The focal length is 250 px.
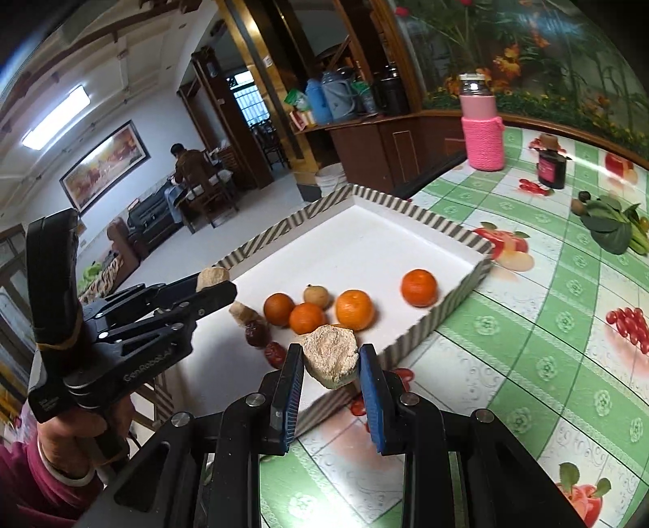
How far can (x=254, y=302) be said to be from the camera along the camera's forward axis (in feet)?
0.907

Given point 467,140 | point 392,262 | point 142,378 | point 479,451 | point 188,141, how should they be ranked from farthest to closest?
point 188,141
point 467,140
point 392,262
point 142,378
point 479,451

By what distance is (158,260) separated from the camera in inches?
120.98

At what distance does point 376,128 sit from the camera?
46.19 inches

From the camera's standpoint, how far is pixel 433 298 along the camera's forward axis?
0.199 metres

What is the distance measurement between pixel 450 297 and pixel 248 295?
0.721ft

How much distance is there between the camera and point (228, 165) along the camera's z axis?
3355 mm

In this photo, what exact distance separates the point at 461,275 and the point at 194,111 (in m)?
5.116

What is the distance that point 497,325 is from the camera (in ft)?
0.571

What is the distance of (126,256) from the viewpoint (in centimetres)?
319.9

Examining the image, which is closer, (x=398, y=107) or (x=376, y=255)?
(x=376, y=255)

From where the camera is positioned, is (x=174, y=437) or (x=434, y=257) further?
(x=434, y=257)

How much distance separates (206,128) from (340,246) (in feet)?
15.950

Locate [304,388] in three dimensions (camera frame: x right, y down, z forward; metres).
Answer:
(-0.017, 0.079, 0.187)

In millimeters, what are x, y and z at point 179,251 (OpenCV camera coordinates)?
(-1969, -498, 2903)

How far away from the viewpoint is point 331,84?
3.674 feet

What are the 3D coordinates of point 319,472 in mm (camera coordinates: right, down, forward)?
(-5, 131, 144)

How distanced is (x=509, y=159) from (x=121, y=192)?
5.313 m

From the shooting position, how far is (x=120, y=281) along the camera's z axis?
3.243m

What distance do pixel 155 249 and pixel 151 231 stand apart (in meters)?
0.325

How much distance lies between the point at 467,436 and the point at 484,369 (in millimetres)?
120

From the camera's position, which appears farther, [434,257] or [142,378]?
[434,257]

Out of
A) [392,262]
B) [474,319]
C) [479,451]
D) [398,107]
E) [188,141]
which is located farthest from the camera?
[188,141]
